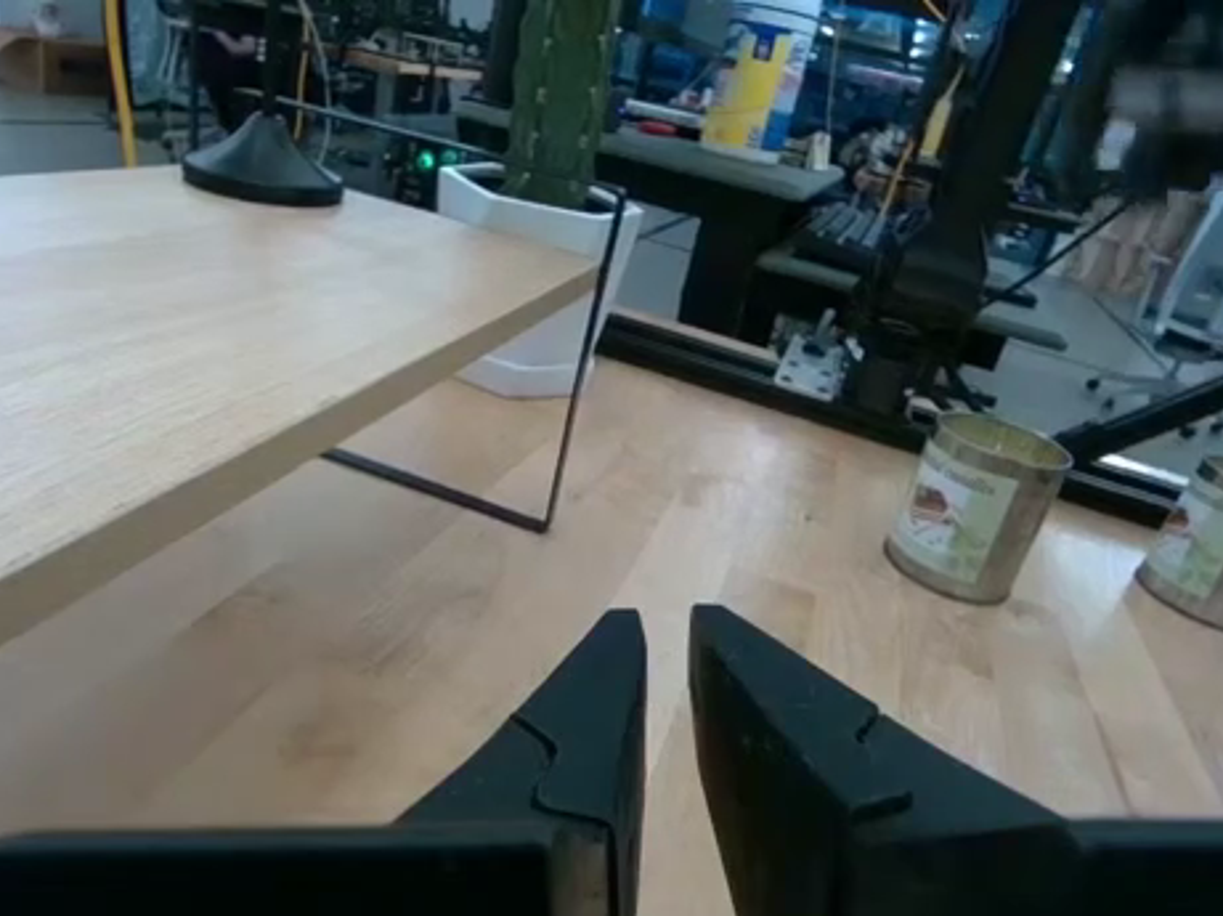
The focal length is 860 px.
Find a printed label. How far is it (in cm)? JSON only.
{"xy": [953, 516], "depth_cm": 47.9}
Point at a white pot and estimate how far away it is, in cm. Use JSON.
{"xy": [529, 370], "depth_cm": 61.9}
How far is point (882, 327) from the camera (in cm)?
69.8
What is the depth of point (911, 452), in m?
0.700
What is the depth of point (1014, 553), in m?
0.483
